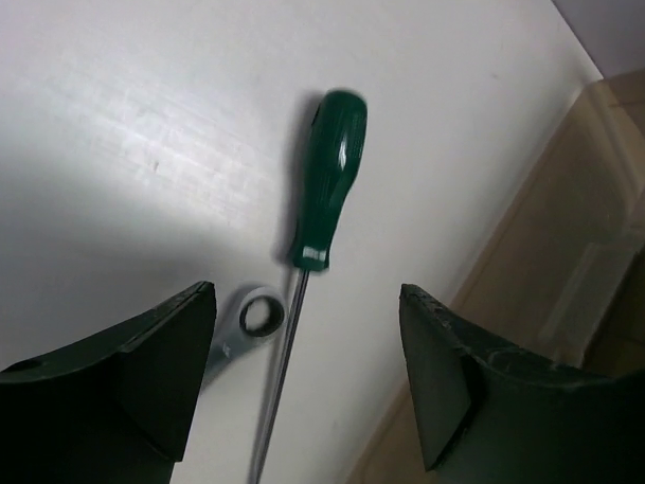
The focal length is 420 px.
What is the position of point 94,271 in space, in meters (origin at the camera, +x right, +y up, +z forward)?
(-0.105, -0.014, 0.190)

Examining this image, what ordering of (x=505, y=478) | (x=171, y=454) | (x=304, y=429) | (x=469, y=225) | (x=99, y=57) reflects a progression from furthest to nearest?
(x=469, y=225) > (x=304, y=429) > (x=99, y=57) > (x=171, y=454) > (x=505, y=478)

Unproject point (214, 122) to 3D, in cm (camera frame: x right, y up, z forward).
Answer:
(-5.4, 6.0, 20.8)

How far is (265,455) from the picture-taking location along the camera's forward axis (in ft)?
0.830

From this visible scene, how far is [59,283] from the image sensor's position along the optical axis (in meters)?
0.184

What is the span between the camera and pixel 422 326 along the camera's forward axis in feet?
0.374

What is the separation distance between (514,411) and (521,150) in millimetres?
317

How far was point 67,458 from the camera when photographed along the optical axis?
6.6cm

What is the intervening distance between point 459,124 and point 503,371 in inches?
9.96

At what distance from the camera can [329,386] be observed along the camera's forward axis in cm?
27.1

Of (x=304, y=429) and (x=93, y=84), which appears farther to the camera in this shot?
(x=304, y=429)

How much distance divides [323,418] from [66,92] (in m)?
0.233

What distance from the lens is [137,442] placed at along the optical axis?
88 millimetres

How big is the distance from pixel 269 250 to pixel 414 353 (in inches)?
5.00

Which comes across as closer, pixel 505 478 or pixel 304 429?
pixel 505 478

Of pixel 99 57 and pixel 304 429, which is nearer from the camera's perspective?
pixel 99 57

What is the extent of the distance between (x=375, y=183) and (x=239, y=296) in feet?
0.358

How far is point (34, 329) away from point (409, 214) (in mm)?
220

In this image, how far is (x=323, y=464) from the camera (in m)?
0.279

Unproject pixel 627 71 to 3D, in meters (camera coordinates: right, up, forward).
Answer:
(0.251, 0.140, 0.340)

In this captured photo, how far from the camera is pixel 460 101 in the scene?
289 mm

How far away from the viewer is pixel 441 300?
31.1 centimetres

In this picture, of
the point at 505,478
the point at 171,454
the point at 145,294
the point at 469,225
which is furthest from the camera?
the point at 469,225
